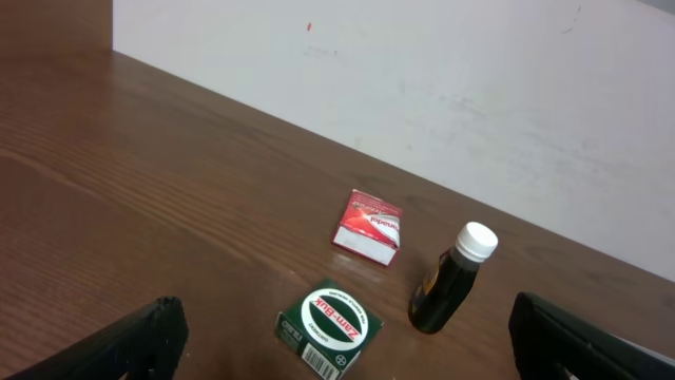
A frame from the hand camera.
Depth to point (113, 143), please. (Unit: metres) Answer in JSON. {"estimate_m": 0.40}
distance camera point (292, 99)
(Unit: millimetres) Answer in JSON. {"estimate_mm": 594}
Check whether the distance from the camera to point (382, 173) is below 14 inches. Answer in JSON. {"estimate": false}
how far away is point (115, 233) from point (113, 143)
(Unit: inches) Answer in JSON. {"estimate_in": 6}
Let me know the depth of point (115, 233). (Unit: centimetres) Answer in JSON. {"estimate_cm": 30}
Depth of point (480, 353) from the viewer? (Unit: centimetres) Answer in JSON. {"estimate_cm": 32}
